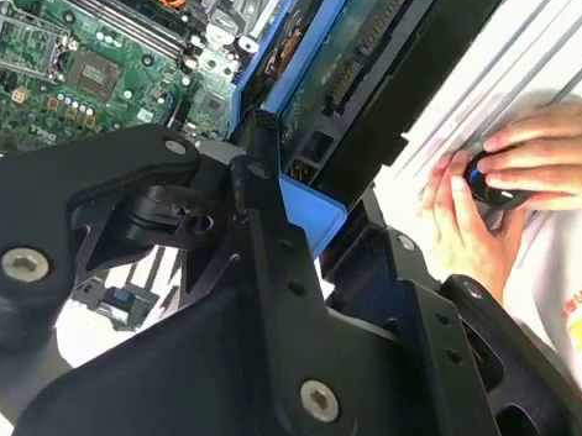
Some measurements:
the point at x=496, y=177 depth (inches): 18.3
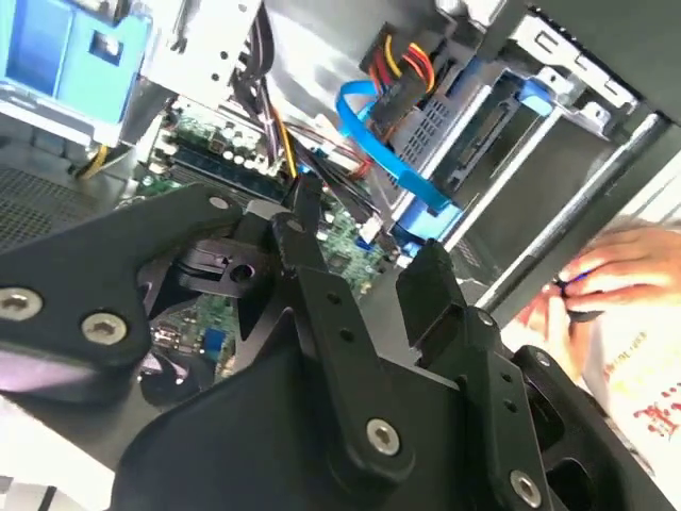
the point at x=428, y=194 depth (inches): 7.4
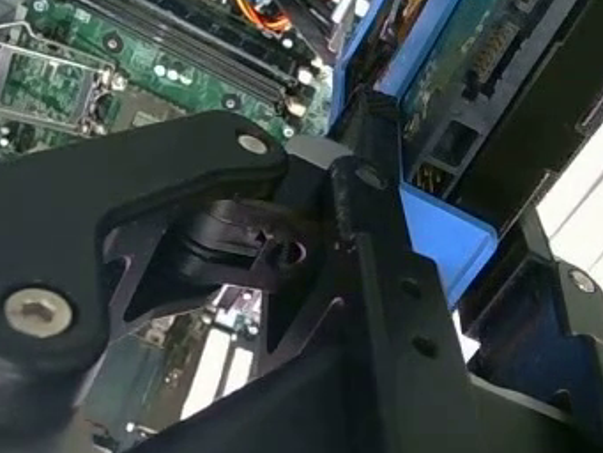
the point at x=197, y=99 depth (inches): 17.0
